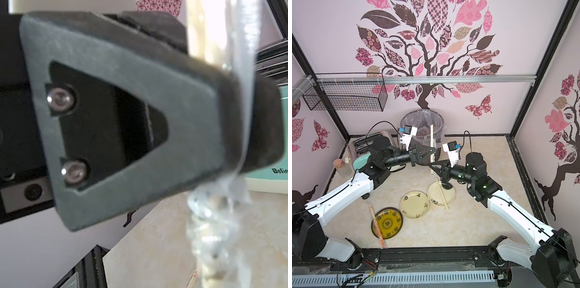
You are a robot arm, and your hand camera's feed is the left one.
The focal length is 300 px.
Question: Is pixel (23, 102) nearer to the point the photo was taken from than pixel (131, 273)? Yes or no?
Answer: Yes.

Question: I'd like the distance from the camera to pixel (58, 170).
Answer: 10.5 cm.

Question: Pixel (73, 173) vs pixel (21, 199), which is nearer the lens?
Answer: Pixel (73, 173).

